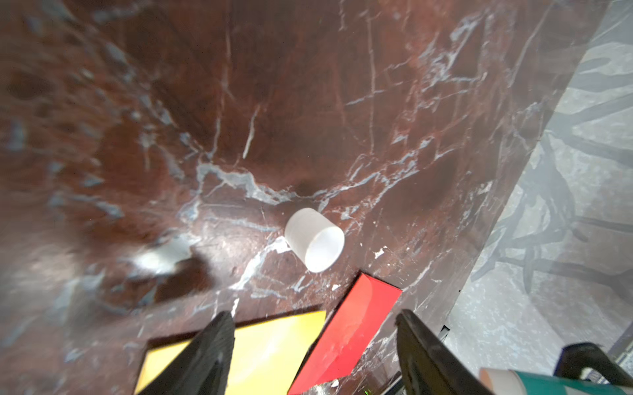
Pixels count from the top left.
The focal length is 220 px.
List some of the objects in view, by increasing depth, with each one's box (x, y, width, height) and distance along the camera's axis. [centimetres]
- white cylinder: [285, 208, 60, 65]; 10.3 cm
- yellow block: [135, 311, 191, 84]; 14.6 cm
- red block: [288, 274, 114, 121]; 20.4 cm

